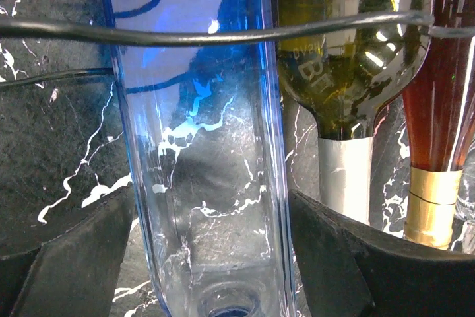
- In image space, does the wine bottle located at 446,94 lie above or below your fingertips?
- Above
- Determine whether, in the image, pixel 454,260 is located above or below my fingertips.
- Below
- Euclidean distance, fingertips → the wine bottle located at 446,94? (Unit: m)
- 0.161 m
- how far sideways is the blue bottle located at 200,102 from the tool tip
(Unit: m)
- Left 0.005 m
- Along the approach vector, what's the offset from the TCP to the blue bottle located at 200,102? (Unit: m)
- 0.048 m
